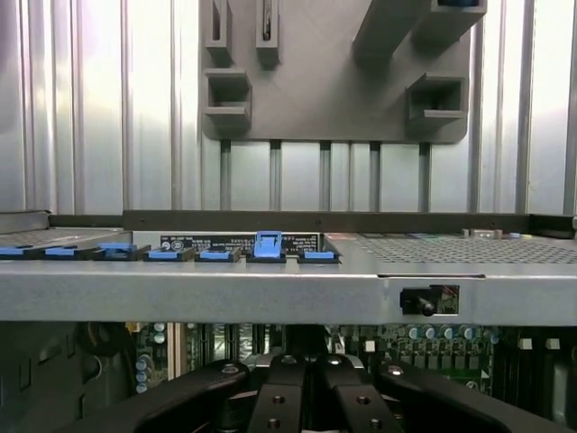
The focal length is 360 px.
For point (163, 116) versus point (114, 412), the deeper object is point (163, 116).
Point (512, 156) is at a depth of 28.3 centimetres.
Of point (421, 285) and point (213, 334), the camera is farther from point (213, 334).
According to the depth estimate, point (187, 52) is 27.7 centimetres from the camera.
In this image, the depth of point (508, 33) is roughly 27.9 centimetres.
